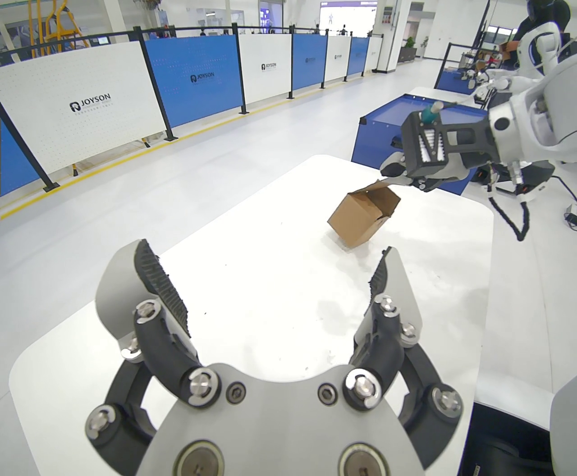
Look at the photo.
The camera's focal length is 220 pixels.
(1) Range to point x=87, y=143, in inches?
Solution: 83.0 in, roughly.
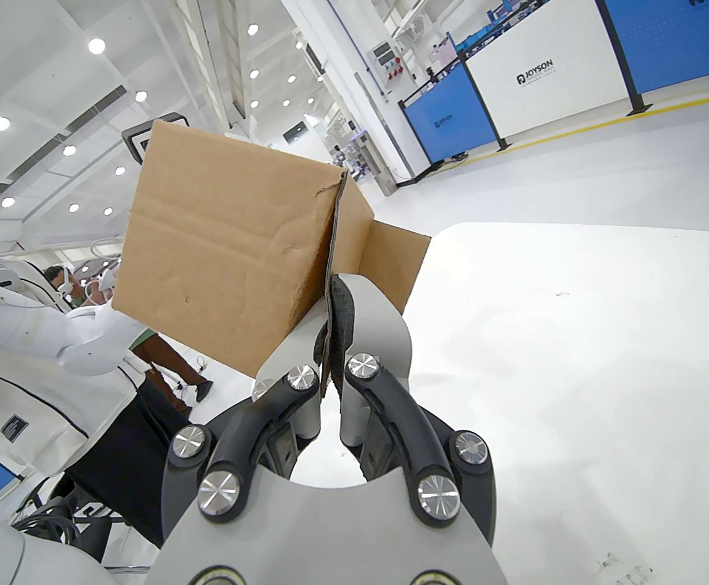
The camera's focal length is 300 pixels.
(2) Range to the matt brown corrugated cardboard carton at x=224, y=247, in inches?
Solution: 4.4 in, roughly.
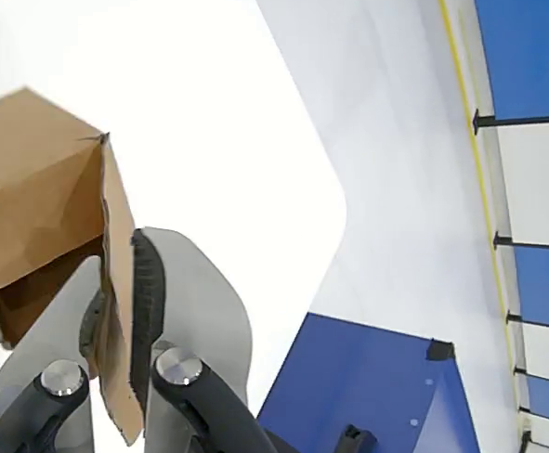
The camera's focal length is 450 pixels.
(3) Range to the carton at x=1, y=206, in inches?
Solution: 5.5 in, roughly.
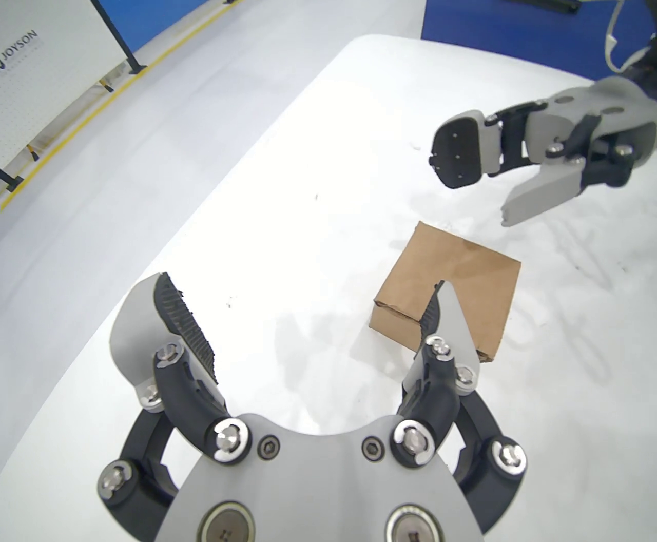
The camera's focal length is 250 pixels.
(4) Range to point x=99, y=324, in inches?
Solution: 42.5 in, roughly.
